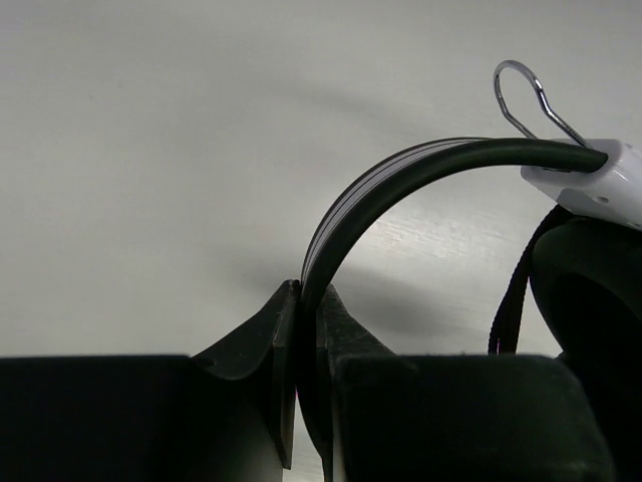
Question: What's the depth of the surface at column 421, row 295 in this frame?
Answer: 30.0 centimetres

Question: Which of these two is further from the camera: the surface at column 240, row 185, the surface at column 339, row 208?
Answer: the surface at column 240, row 185

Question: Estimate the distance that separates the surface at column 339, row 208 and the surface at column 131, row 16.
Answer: 28.2 centimetres

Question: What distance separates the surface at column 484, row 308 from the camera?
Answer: 30.4 centimetres

